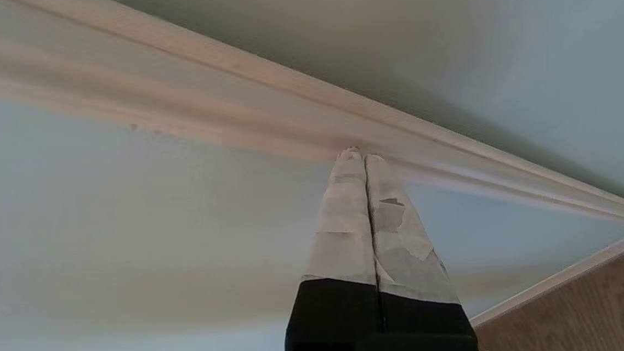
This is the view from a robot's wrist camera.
So is point (498,344) further from the camera than 1 m, would you say?
No
So is point (530,322) further from the camera than 2 m, would you say?
No
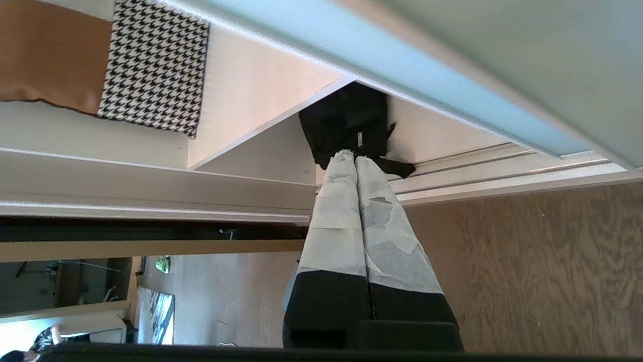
So is point (80,217) further from the camera than 0.5 m, would you say?
Yes
So is point (502,288) further from the camera than 0.5 m, would you say?
Yes
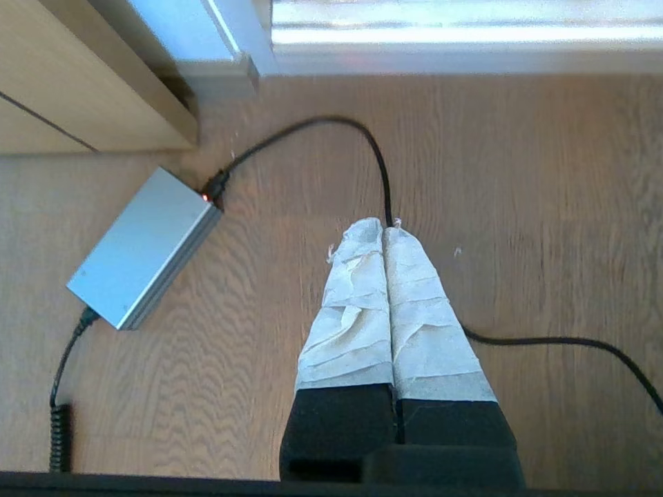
So is point (206,431) further from the camera than 0.32 m, would you say?
Yes
So is point (195,348) further from the camera than 2 m, would you say?
No
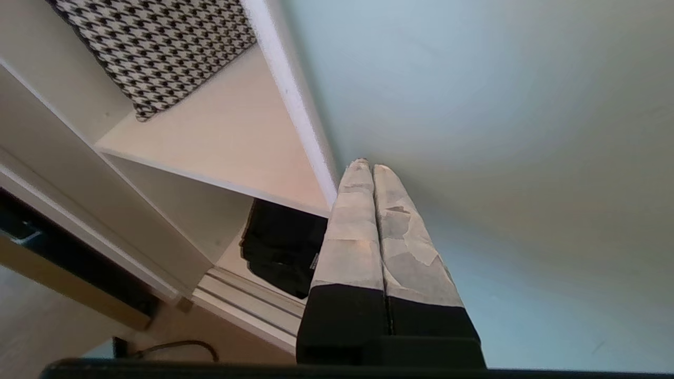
So is point (43,228) further from the camera than 1.6 m, would you say?
No
So is point (176,118) further from the camera than 0.3 m, would you say?
Yes
